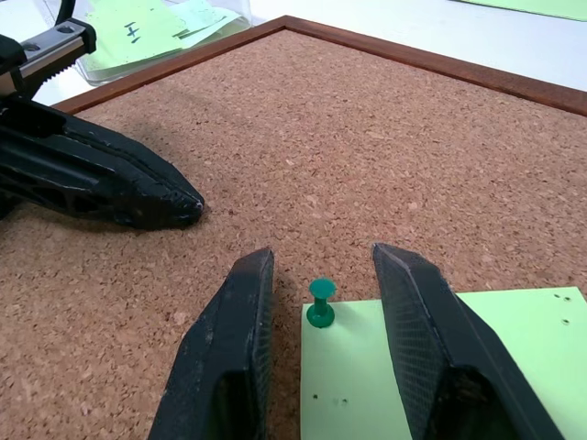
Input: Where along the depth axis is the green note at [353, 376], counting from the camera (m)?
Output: 0.088 meters.
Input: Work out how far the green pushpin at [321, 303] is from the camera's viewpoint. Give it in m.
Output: 0.095 meters.
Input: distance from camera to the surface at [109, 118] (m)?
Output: 0.195 meters.
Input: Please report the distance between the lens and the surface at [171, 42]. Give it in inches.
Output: 11.2 inches.
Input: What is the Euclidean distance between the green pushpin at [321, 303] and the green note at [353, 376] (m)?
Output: 0.019 meters.
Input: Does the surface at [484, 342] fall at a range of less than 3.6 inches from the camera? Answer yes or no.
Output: Yes.
